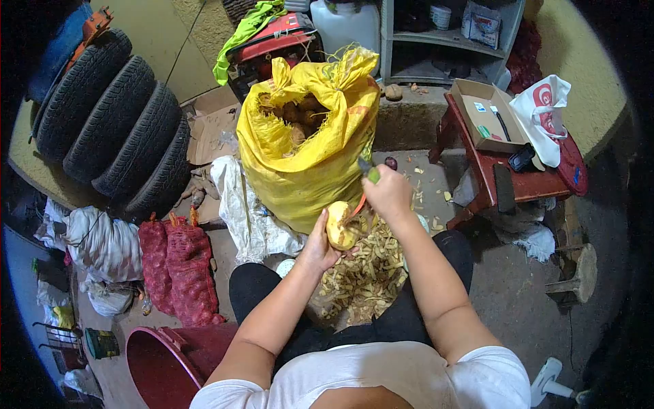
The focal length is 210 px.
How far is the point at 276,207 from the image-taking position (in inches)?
25.76

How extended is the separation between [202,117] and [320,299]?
4.166ft

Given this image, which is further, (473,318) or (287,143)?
(287,143)

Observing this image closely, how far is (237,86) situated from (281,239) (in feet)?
2.037

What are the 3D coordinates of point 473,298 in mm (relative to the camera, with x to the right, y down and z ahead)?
(677, 409, 705)

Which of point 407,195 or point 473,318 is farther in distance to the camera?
point 407,195

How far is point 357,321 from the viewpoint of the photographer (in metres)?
0.762

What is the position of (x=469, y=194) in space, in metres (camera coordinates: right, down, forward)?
(0.647, -0.060, 0.771)

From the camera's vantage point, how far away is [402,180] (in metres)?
0.340

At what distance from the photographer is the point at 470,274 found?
75.4cm

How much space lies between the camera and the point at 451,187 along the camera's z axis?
891 mm

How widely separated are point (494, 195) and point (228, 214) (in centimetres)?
87.0

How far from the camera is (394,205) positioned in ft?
1.084

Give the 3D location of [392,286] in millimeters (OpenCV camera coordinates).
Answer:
(280, 323, 784)

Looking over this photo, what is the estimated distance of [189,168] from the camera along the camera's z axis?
96.8 cm

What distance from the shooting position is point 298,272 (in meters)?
0.371

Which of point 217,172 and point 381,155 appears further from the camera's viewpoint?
point 381,155

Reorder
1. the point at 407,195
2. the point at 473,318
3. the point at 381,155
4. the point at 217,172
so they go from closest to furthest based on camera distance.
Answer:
the point at 473,318, the point at 407,195, the point at 217,172, the point at 381,155

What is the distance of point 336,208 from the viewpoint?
0.404 meters

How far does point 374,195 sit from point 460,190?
724 millimetres

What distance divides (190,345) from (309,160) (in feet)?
1.927

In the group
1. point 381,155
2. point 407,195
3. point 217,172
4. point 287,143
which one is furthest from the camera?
point 381,155

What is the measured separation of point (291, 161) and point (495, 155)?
627mm
